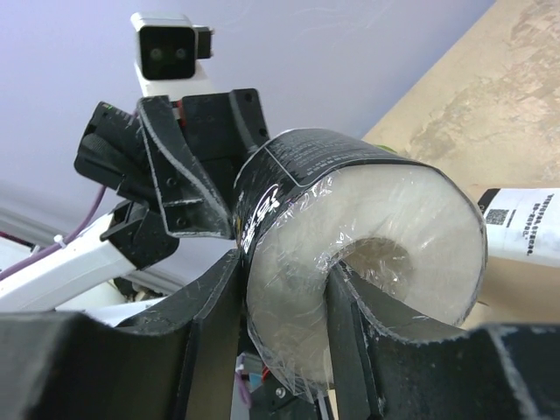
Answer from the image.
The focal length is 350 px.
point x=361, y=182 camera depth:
0.115 meters.
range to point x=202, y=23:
0.519 meters.
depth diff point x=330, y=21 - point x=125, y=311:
0.089 meters.
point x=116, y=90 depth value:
0.546 meters.
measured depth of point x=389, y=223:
0.118 meters.
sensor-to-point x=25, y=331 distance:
0.034 meters.
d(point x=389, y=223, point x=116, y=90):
0.564 meters.
